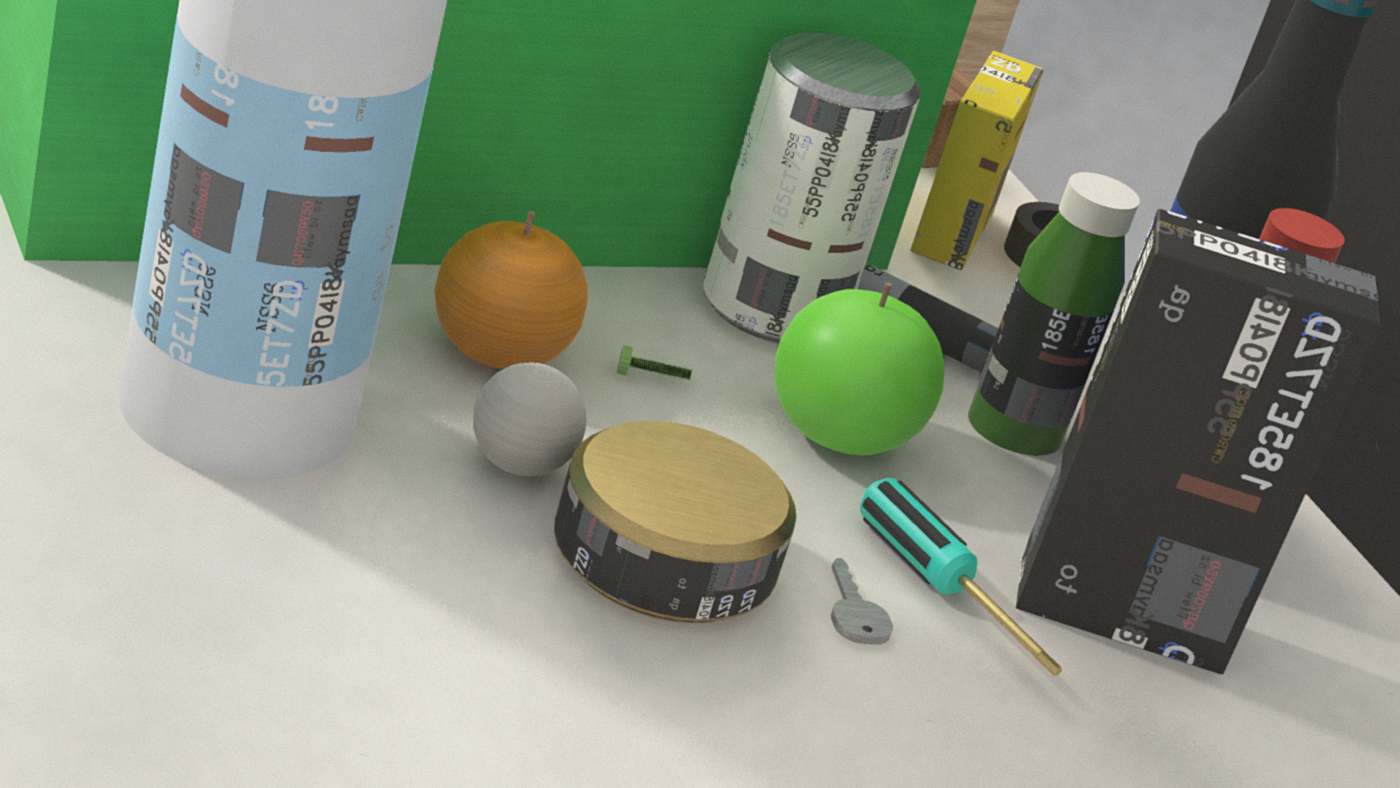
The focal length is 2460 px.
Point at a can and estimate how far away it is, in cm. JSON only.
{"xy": [674, 521], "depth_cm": 87.0}
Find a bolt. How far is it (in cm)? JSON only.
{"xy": [649, 365], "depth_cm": 101.5}
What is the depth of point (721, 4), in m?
1.037
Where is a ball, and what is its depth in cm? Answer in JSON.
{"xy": [529, 419], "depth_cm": 90.7}
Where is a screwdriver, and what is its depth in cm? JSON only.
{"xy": [935, 551], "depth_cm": 93.1}
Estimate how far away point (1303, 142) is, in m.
0.980
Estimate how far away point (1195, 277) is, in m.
0.864
